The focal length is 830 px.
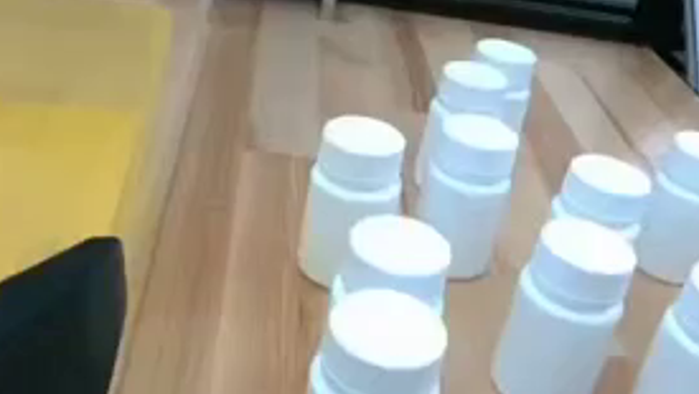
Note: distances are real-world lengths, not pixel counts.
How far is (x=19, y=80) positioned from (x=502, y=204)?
0.282m

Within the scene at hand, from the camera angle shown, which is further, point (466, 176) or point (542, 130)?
point (542, 130)

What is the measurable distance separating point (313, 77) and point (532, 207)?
0.625 feet

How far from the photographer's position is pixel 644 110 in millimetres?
625

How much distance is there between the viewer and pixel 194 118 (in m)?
0.493

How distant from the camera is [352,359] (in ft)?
0.775

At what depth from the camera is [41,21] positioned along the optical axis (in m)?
0.451

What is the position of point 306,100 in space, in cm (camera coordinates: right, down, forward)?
(-2.8, -6.4, 53.9)

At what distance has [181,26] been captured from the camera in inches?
24.29

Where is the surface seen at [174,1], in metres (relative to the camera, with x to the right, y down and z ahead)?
(-0.143, -0.160, 0.664)

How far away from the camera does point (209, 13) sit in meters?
0.655

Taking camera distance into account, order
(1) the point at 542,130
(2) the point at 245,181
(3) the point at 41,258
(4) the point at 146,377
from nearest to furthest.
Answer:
(4) the point at 146,377
(3) the point at 41,258
(2) the point at 245,181
(1) the point at 542,130

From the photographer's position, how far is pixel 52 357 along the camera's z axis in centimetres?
8.8

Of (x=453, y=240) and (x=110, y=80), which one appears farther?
(x=110, y=80)

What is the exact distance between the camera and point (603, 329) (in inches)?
12.03

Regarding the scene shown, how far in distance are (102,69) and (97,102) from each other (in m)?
0.020

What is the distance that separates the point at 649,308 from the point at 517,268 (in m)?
0.066

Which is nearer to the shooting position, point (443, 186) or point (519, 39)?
point (443, 186)

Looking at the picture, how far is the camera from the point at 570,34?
75.9 centimetres

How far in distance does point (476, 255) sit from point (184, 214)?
142 mm

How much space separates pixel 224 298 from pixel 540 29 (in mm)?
503

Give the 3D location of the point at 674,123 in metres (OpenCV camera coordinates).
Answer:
(0.245, -0.056, 0.614)

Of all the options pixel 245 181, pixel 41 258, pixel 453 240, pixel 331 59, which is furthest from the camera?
pixel 331 59
